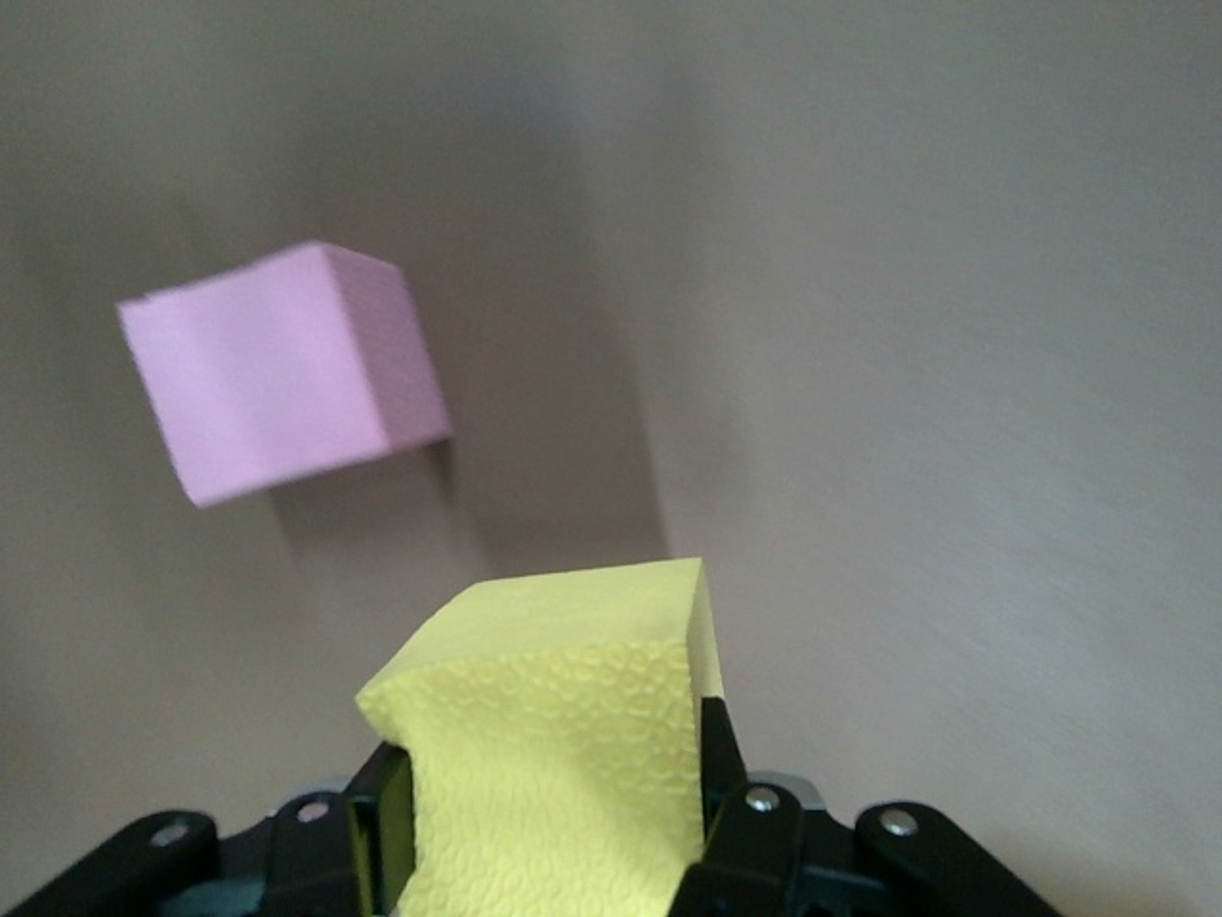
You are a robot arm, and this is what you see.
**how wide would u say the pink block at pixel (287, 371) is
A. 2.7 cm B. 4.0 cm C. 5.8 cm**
C. 5.8 cm

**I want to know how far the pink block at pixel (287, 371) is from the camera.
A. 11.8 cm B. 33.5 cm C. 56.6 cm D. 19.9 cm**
D. 19.9 cm

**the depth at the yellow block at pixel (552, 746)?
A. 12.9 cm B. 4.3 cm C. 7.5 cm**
A. 12.9 cm

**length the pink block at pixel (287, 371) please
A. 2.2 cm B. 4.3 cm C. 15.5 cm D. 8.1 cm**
D. 8.1 cm

